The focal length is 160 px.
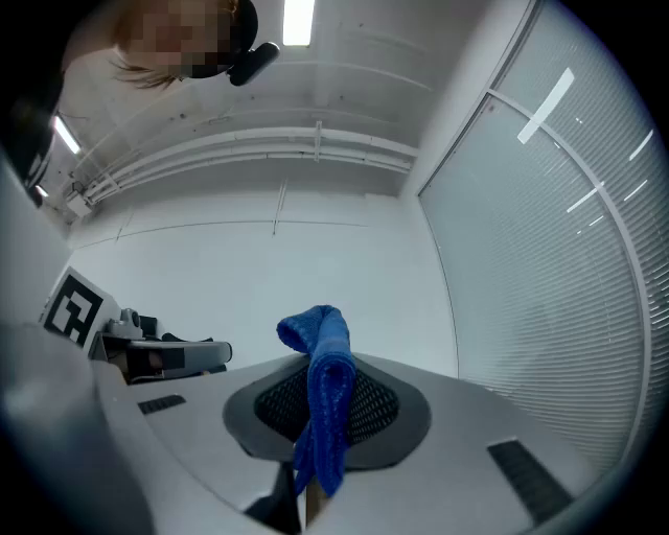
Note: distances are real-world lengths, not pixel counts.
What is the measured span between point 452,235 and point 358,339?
99.8cm

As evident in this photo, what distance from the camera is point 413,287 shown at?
1.26 metres

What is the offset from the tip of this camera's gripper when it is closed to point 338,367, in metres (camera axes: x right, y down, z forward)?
(0.010, -0.004, -0.031)

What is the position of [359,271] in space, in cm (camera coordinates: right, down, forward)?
(20.9, -1.2, 123.1)

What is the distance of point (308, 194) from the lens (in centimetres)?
142.6

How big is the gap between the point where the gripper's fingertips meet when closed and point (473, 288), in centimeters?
110.8

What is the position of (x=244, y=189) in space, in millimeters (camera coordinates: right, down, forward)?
(-873, -822, 1337)

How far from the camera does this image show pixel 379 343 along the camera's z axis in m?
1.07

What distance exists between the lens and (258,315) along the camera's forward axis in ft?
3.30

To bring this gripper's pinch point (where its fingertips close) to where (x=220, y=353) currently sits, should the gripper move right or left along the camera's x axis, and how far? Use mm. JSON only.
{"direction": "left", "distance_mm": 106}

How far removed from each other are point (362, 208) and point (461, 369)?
5.085 feet

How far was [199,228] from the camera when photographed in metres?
1.13

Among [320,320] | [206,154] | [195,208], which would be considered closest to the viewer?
[320,320]

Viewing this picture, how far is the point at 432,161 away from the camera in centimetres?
102.0

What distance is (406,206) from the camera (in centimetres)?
145.7

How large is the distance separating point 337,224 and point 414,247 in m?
0.75

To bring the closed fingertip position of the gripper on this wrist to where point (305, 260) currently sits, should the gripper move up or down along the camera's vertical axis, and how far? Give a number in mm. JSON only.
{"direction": "up", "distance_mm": 145}

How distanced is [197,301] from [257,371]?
130.6 cm

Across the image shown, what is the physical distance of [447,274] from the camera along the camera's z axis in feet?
3.29

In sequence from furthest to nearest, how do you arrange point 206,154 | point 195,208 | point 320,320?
point 195,208
point 206,154
point 320,320

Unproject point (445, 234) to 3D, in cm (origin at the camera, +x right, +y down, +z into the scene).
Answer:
(84.0, -28.4, 101.0)

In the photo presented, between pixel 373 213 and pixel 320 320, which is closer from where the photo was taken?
pixel 320 320

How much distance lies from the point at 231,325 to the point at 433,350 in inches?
59.43

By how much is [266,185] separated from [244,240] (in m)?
0.66

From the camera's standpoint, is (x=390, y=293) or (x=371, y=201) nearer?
(x=390, y=293)

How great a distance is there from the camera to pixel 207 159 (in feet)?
3.42
